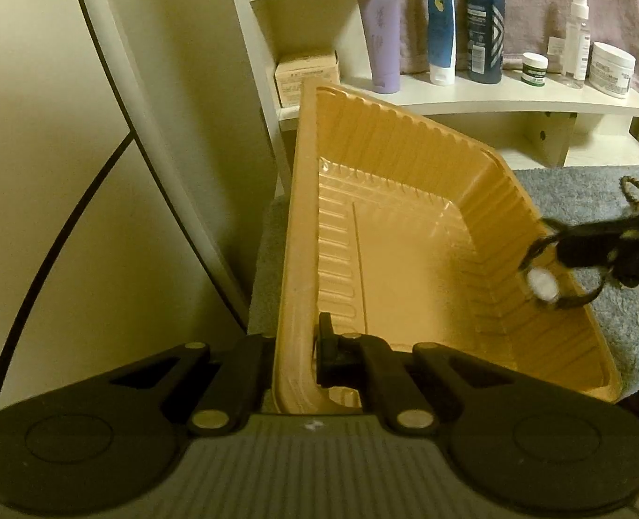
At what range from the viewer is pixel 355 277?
8.79 inches

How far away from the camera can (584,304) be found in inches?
6.96

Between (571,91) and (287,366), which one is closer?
(287,366)

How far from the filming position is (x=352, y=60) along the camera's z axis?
0.338m

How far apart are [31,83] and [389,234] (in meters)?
0.316

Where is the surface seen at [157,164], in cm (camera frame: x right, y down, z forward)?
(-19.3, -11.2, 37.8)

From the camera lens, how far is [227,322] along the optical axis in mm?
564

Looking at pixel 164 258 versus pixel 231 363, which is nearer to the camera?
pixel 231 363

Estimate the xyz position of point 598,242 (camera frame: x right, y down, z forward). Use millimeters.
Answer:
(154, -6, 149)

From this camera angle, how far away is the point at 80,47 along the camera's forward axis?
0.231m

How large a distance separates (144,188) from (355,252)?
0.879 ft

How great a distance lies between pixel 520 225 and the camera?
0.252 metres

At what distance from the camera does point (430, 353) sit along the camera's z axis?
90 mm

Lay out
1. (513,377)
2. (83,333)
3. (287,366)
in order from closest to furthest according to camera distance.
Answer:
(513,377) → (287,366) → (83,333)

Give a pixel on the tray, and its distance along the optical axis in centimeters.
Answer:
(416, 237), 27.4 centimeters

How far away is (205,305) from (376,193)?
321 mm

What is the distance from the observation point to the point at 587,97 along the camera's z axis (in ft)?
0.921

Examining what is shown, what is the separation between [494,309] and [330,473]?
24.2 cm
